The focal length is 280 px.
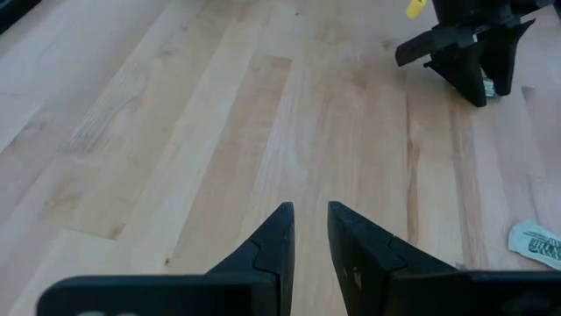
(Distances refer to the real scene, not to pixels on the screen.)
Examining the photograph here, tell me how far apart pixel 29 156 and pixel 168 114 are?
127 millimetres

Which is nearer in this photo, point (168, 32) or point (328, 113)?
point (328, 113)

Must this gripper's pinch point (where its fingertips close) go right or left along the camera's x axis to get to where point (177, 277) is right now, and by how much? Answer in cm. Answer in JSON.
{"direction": "left", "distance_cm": 2.4}

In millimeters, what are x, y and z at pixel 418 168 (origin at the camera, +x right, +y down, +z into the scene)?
(132, 7, 275)

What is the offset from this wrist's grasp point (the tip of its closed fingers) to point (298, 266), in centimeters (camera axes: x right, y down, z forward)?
(0.2, 6.3, 11.2)

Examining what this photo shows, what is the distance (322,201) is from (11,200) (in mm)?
262

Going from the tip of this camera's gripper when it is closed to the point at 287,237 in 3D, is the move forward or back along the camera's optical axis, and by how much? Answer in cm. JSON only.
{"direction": "back", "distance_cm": 3.4}

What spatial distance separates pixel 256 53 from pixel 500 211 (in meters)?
0.31

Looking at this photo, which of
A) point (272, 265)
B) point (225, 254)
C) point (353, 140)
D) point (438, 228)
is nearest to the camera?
point (272, 265)

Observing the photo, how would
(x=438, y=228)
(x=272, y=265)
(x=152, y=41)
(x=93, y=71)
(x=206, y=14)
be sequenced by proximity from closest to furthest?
(x=272, y=265) < (x=438, y=228) < (x=93, y=71) < (x=152, y=41) < (x=206, y=14)

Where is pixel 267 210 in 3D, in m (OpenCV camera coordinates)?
(-0.013, 0.042, 0.245)

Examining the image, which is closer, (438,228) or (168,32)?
(438,228)

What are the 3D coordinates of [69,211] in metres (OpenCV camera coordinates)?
(-0.177, 0.042, 0.233)

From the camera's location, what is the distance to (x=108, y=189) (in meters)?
0.24

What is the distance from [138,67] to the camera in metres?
0.32

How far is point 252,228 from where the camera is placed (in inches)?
9.27

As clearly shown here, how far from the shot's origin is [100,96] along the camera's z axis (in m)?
0.30

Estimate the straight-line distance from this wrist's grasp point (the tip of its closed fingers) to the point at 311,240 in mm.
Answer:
132

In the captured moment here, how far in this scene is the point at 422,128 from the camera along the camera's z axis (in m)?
0.30

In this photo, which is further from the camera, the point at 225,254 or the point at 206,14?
the point at 206,14

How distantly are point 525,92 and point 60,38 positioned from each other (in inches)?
22.44

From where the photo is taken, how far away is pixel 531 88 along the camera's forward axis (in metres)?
0.34

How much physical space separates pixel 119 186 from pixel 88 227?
4.0 centimetres

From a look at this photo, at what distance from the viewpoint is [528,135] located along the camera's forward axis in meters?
0.31

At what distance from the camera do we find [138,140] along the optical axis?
0.27 metres

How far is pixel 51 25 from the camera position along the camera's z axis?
1.158 feet

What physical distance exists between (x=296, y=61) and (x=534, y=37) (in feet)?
1.15
